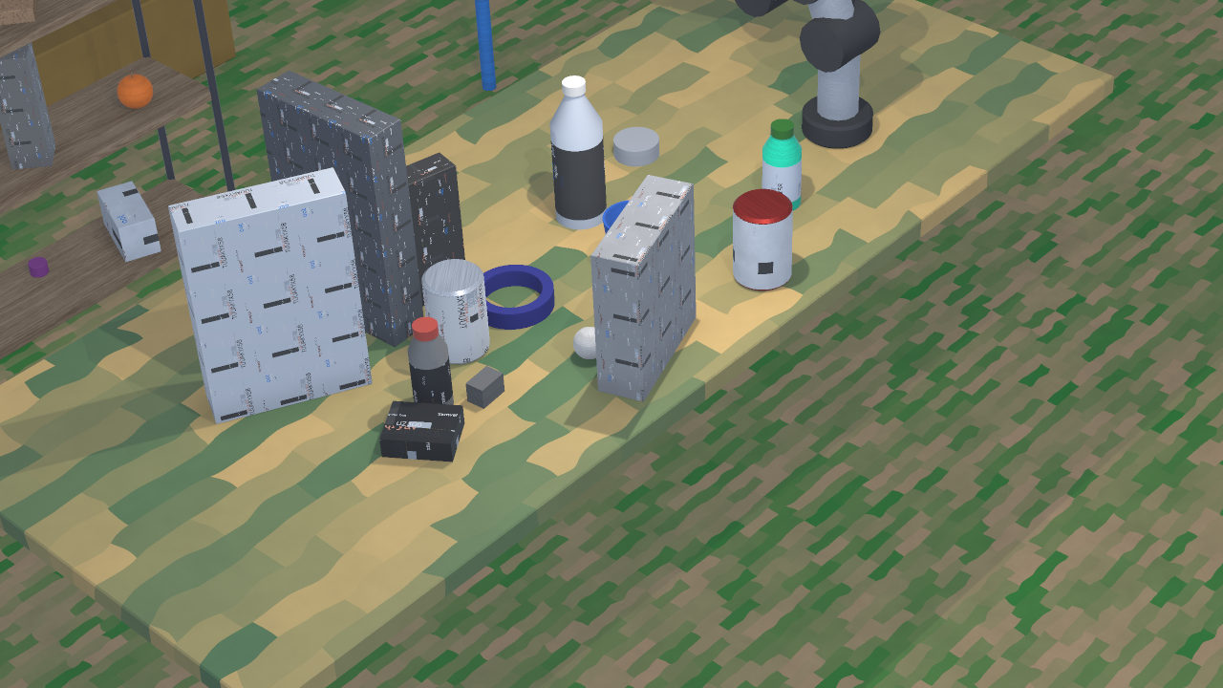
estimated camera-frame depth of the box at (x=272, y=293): 2.47 meters
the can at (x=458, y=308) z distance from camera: 2.57 meters
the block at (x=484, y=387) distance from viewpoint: 2.55 meters
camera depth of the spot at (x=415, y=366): 2.51 meters
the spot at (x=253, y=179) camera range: 4.12 meters
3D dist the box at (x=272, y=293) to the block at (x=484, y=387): 0.27 meters
